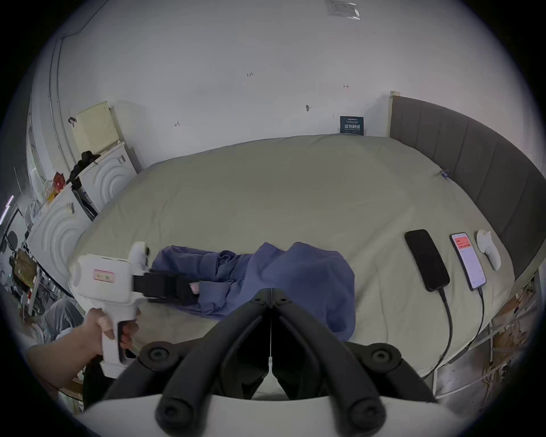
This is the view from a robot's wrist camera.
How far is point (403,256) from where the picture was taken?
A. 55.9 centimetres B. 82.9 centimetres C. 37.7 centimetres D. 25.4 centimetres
D

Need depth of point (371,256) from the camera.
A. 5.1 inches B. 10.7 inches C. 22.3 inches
B

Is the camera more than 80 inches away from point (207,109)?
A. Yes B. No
B

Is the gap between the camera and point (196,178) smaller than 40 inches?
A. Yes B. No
A

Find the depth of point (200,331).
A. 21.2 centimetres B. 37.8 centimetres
A

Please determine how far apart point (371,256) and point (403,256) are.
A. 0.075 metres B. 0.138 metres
A

